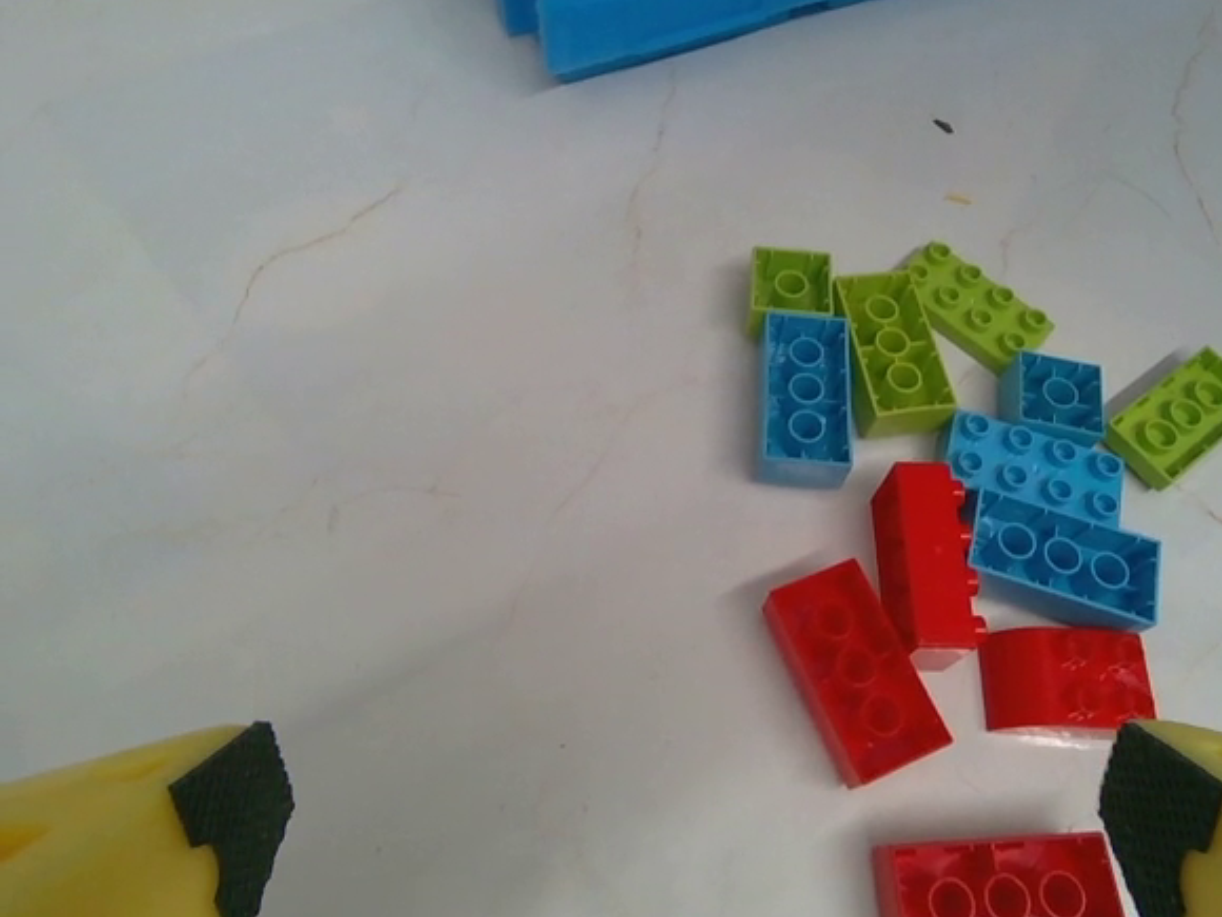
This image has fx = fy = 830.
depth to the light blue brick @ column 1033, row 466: 30 cm
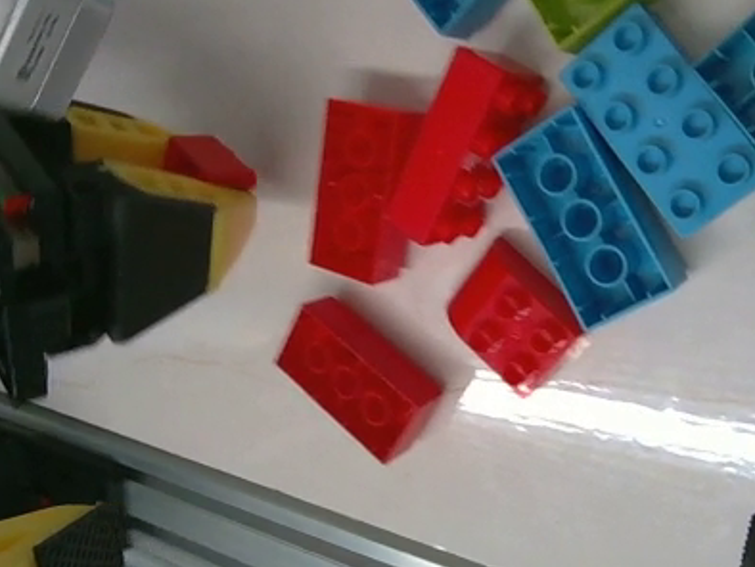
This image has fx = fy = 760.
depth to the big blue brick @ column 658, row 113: 22 cm
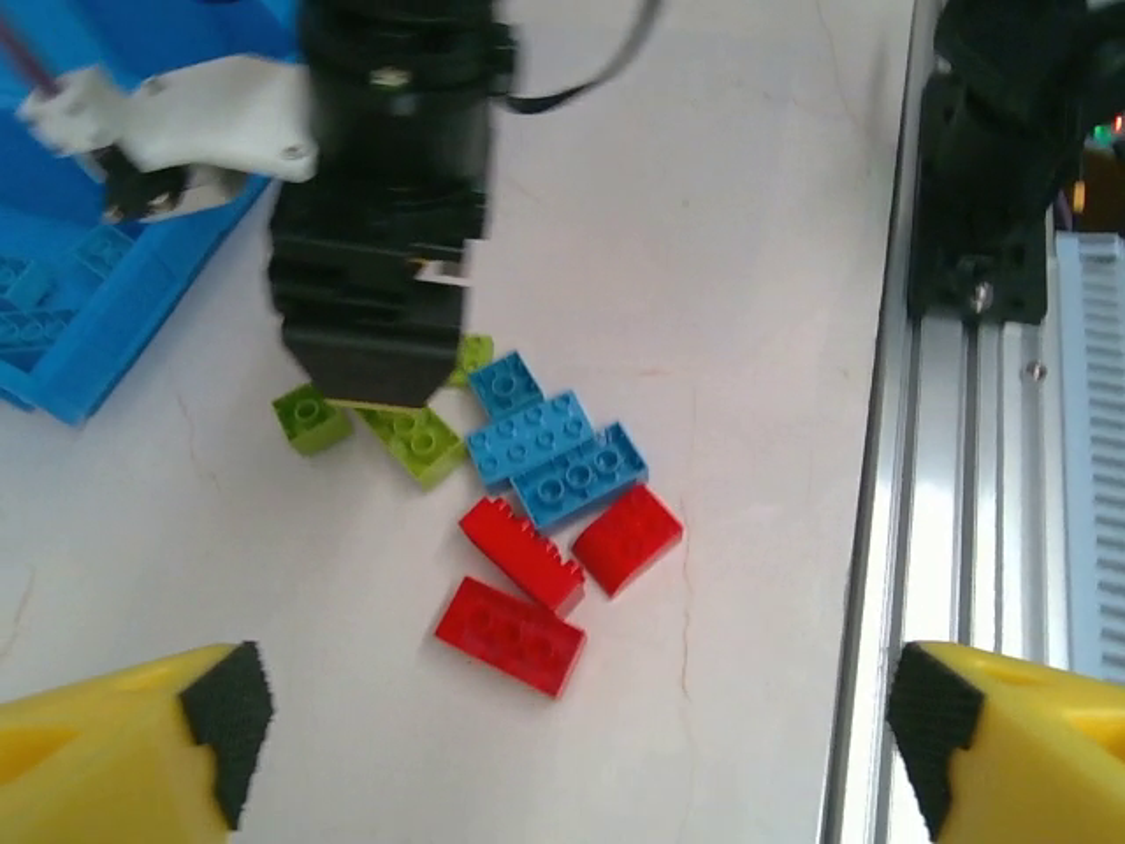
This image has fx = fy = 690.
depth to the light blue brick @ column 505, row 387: 38 cm
